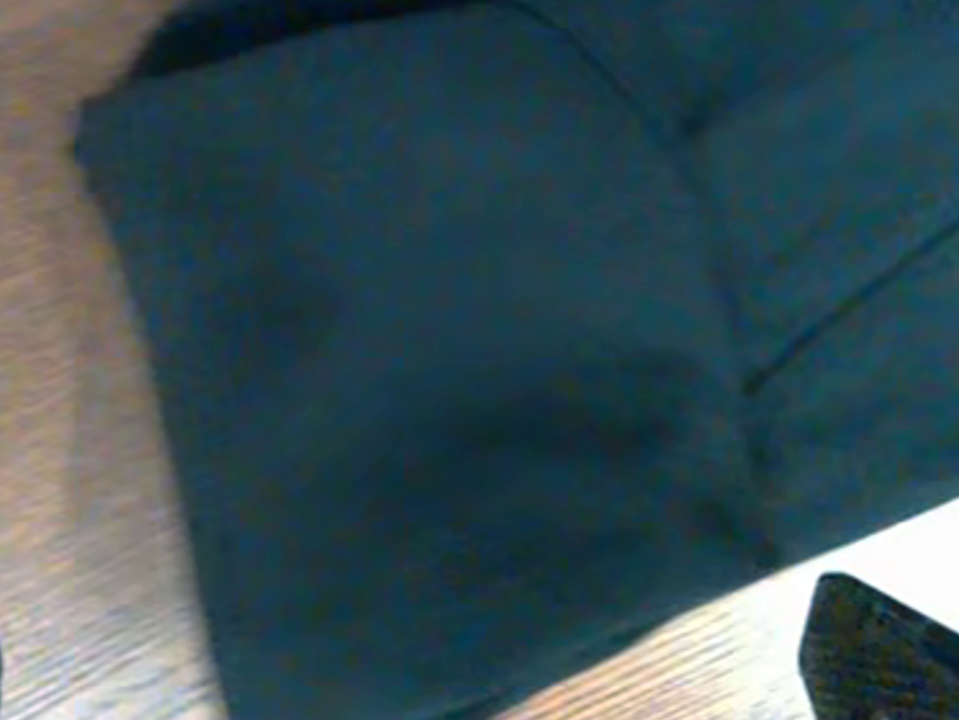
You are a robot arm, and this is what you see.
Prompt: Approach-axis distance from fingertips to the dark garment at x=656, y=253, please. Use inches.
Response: Roughly 3.5 in ahead of the tips.

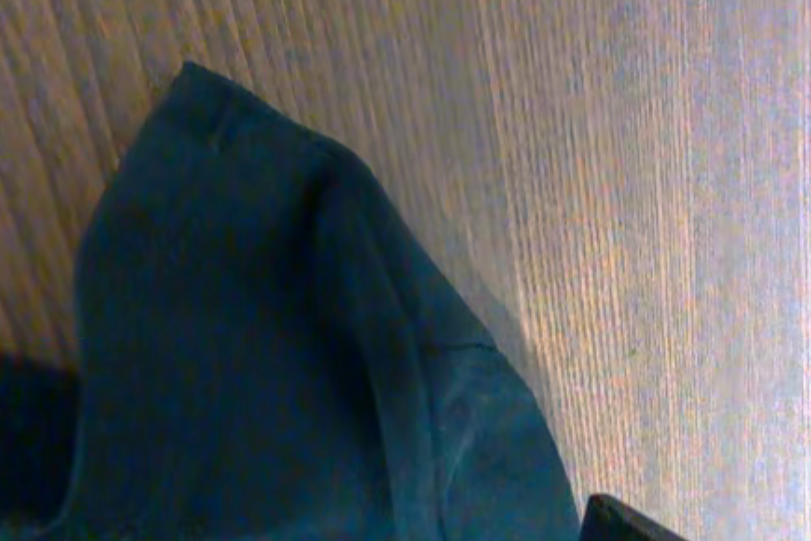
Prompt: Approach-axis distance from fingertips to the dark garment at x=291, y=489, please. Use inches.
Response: Roughly 0.7 in ahead of the tips.

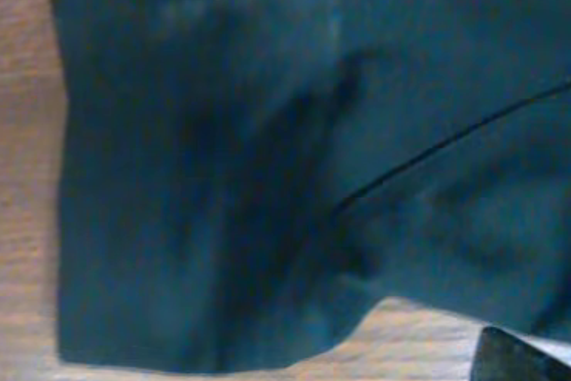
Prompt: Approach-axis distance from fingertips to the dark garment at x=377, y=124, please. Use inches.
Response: Roughly 2.7 in ahead of the tips.

